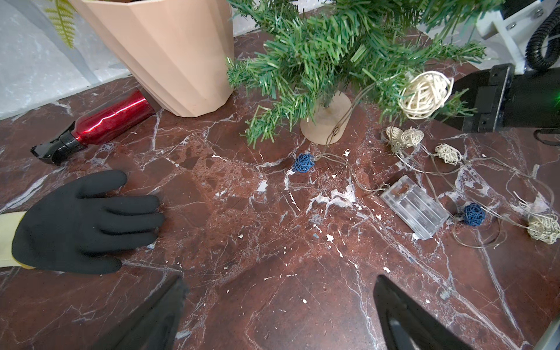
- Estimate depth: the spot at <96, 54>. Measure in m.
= 0.406
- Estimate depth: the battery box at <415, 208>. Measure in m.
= 0.282
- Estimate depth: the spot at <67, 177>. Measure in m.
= 0.316
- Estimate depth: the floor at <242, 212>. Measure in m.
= 0.295
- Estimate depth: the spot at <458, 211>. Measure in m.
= 0.301
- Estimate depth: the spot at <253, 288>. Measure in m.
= 0.252
